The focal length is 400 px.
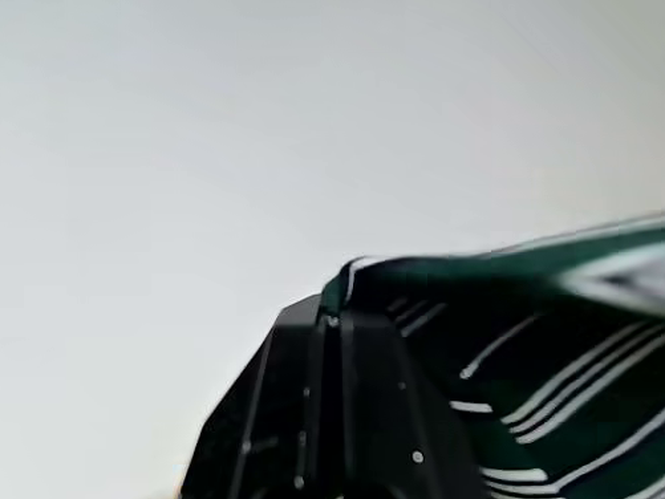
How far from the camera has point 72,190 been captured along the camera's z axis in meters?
0.43

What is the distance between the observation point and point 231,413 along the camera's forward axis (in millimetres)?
61

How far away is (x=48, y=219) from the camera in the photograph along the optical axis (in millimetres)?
422

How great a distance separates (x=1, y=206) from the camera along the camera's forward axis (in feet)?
1.35

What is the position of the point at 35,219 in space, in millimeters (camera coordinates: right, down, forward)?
(-312, -31, 419)

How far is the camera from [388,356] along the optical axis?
0.222ft

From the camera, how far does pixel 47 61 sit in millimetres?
421

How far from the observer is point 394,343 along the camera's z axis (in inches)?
2.79

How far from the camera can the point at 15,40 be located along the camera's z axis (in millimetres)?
414

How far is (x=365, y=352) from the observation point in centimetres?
6.8
